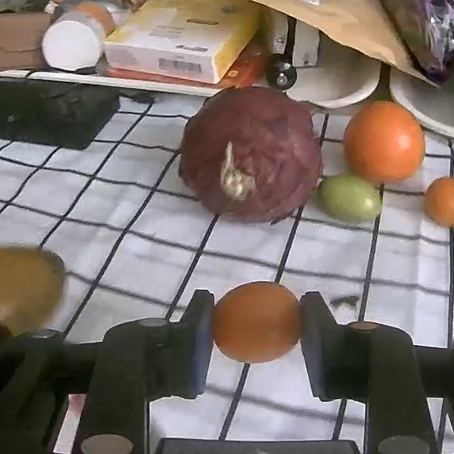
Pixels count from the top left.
Input: How wide should I open the fingers to get around the red cabbage? (Unit: centimetres)
Output: 7.7 centimeters.
Input: How far away from the viewer does the small orange fruit seen at 257,321 sit? (Unit: centimetres)
Output: 12.9 centimeters.
Input: What's the distance to the green fruit seen at 350,198 from the camera position? (Unit: centimetres)
Output: 28.3 centimeters.
